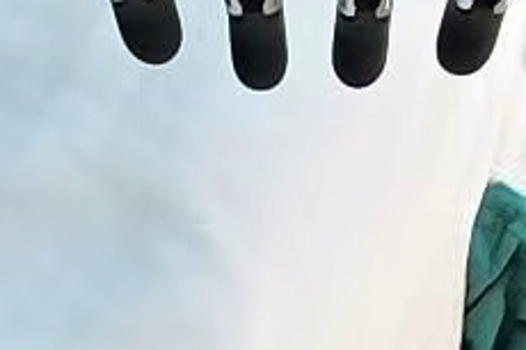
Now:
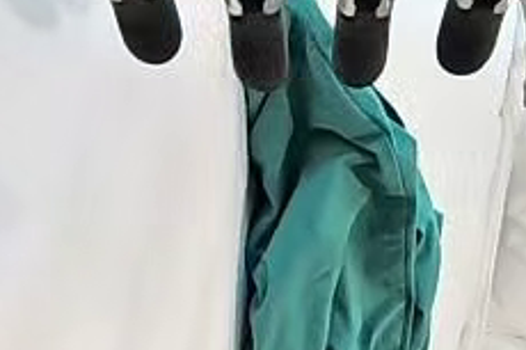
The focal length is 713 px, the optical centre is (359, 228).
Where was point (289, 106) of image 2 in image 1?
[504, 304]
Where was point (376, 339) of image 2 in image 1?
out of view
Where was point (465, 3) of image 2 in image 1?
on the gripper
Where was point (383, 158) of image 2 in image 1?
out of view
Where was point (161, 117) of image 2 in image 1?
[422, 324]
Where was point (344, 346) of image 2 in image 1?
out of view
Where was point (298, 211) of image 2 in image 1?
out of view
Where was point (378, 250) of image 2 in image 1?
out of view
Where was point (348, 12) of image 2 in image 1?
on the gripper
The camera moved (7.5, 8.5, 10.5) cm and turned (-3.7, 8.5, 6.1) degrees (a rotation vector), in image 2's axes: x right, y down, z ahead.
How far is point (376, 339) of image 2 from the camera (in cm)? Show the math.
Same point in image 1: out of view, so can't triangulate
Depth by eye ≈ 51.1 cm
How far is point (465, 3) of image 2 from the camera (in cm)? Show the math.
Same point in image 1: it moves with the camera, so can't triangulate
Depth by eye ≈ 16.0 cm
